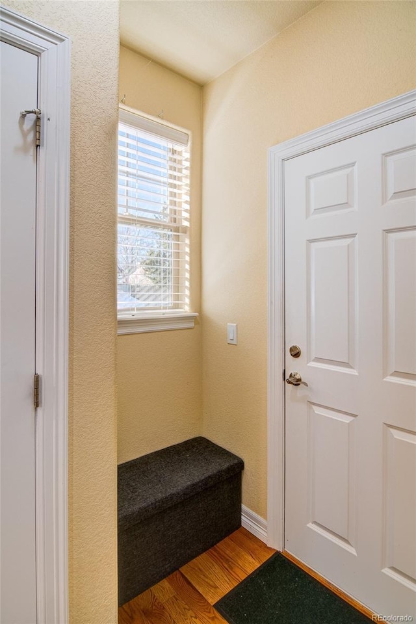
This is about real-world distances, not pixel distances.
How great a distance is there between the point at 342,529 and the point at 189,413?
107 centimetres

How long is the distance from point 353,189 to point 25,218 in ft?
4.29

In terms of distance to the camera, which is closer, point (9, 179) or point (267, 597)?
point (9, 179)

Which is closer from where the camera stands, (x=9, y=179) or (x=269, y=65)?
(x=9, y=179)

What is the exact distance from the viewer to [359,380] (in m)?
1.40

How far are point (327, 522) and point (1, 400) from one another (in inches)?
59.5

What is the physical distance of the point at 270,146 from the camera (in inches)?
67.0

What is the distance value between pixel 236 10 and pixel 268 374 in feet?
6.01

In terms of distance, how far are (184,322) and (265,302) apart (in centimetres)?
60

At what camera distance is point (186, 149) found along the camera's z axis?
2102mm

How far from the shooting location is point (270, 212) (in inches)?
66.7

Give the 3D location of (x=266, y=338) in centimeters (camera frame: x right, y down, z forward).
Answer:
(33, 15, 176)

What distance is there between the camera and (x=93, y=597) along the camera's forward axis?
1.05 meters

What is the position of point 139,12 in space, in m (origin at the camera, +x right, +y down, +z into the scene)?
(-0.34, -1.47, 1.55)

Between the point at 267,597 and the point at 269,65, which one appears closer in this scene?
the point at 267,597

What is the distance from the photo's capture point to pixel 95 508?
1.06 meters

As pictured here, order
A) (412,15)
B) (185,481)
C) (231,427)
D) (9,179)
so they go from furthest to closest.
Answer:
(231,427), (185,481), (412,15), (9,179)

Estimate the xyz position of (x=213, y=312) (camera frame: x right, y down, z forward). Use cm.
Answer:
(4, 1, 210)

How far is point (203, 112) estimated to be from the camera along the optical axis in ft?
7.02

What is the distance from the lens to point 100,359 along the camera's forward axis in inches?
42.0

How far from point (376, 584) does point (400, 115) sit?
194 centimetres

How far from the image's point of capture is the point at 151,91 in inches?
74.8

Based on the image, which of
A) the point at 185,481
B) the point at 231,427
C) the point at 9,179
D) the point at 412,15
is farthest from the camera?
the point at 231,427
